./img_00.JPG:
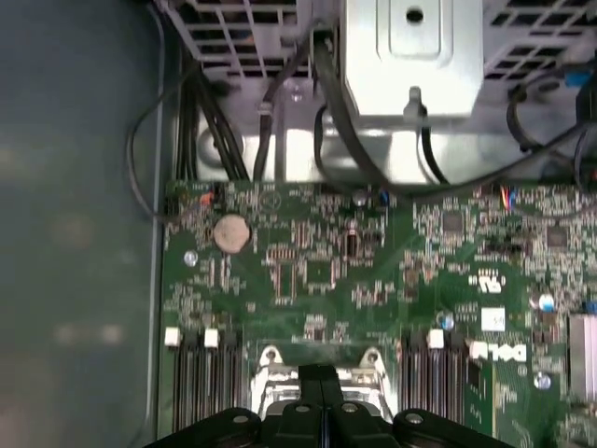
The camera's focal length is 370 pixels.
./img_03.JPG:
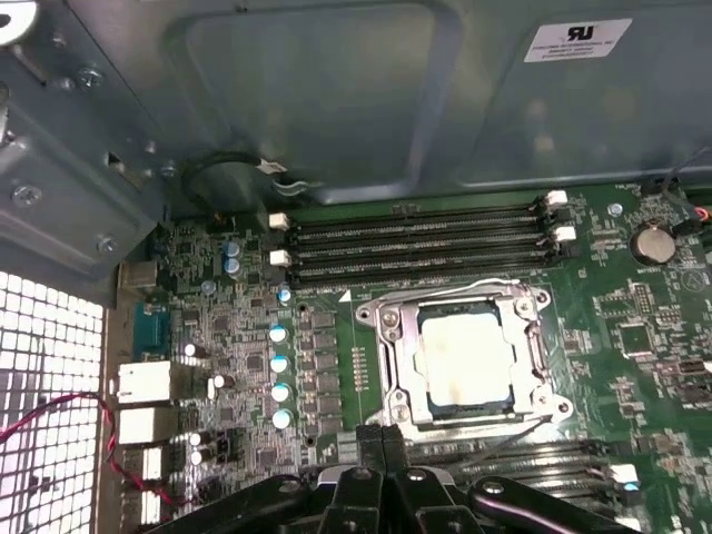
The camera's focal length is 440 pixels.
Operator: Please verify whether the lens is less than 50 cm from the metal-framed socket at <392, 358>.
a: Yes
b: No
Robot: a: Yes
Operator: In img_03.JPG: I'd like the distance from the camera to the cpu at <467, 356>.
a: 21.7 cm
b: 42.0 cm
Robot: a: 21.7 cm
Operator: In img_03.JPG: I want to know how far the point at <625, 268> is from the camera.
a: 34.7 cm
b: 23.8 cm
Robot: b: 23.8 cm
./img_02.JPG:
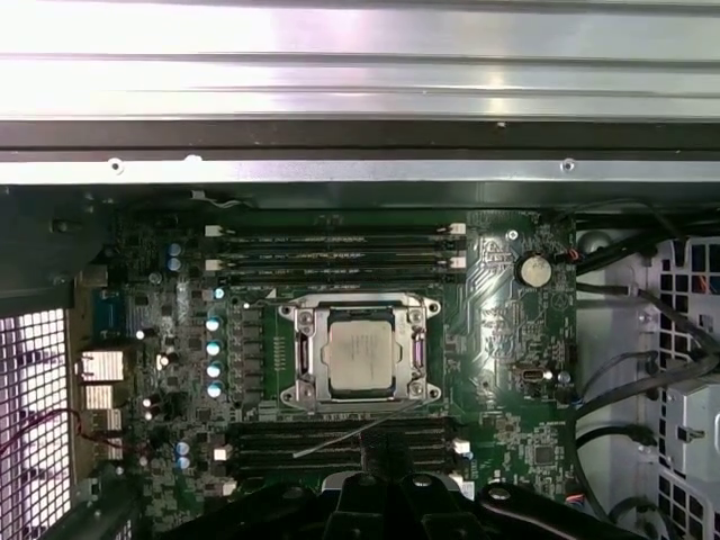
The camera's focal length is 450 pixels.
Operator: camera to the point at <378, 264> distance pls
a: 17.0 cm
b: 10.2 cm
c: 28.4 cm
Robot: c: 28.4 cm
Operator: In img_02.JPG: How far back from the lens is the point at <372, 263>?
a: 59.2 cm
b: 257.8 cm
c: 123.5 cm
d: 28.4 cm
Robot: d: 28.4 cm
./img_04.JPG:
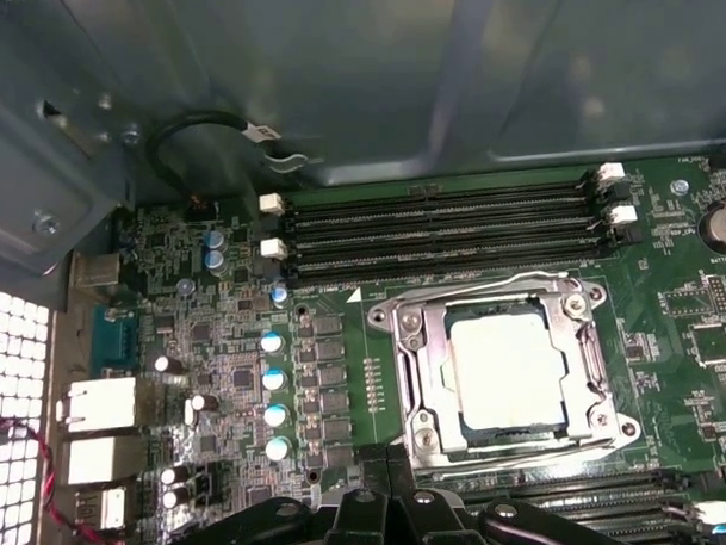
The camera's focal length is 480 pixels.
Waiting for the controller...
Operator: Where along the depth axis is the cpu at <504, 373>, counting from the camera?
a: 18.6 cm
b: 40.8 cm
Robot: a: 18.6 cm
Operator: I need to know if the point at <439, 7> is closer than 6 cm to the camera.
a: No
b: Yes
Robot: a: No
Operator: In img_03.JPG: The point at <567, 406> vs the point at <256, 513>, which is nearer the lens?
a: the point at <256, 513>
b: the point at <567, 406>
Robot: a: the point at <256, 513>
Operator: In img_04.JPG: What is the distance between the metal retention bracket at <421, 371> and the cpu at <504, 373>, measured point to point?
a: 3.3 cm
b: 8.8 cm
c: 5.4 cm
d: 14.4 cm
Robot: a: 3.3 cm
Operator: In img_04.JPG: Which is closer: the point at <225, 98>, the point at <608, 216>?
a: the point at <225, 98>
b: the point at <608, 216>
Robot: a: the point at <225, 98>
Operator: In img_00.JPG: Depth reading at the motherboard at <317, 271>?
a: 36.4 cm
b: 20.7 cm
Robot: b: 20.7 cm
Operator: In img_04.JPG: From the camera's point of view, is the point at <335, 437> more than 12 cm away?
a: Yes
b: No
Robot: a: Yes
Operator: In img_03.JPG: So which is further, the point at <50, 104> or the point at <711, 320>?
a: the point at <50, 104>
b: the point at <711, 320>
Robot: b: the point at <711, 320>
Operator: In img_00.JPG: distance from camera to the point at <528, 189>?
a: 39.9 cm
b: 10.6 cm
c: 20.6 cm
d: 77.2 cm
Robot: c: 20.6 cm
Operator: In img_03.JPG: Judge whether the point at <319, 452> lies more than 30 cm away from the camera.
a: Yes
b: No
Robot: b: No
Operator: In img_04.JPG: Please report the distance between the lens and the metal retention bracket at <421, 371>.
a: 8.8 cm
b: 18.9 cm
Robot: b: 18.9 cm
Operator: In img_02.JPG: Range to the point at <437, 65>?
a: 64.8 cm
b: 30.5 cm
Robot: b: 30.5 cm
